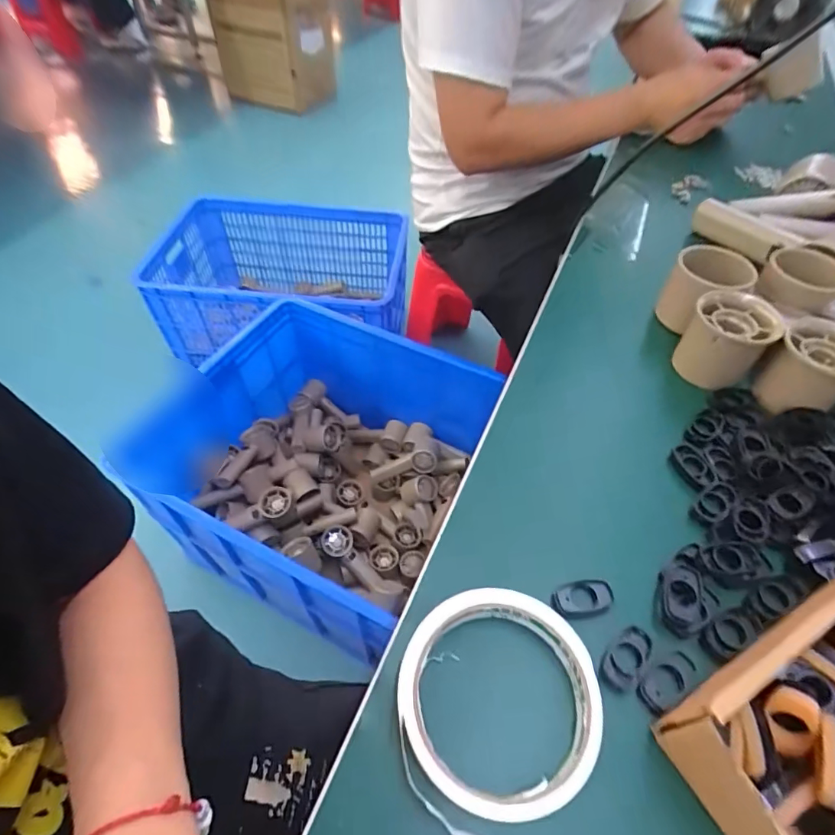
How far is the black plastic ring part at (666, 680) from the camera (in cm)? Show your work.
Opposite edges: (641, 701), (691, 660)
Physical span: about 3.2 cm
Span in pixels = sqrt((691 - 641)^2 + (701 - 660)^2) = 65 px
Focal length: about 480 px
Depth = focal length * physical span / span in pixels = 480 * 3.2 / 65 = 23.6 cm
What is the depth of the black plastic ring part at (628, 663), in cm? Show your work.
Opposite edges: (641, 629), (610, 688)
Physical span: about 3.4 cm
Span in pixels = sqrt((641 - 610)^2 + (688 - 629)^2) = 67 px
Depth = focal length * physical span / span in pixels = 480 * 3.4 / 67 = 24.4 cm
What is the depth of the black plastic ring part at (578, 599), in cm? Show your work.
Opposite edges: (550, 605), (613, 592)
Physical span: about 3.5 cm
Span in pixels = sqrt((613 - 550)^2 + (605 - 592)^2) = 64 px
Depth = focal length * physical span / span in pixels = 480 * 3.5 / 64 = 26.2 cm
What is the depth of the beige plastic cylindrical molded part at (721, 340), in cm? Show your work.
Opposite edges: (760, 297), (683, 380)
Physical span: about 8.5 cm
Span in pixels = sqrt((760 - 683)^2 + (380 - 297)^2) = 113 px
Depth = focal length * physical span / span in pixels = 480 * 8.5 / 113 = 36.1 cm
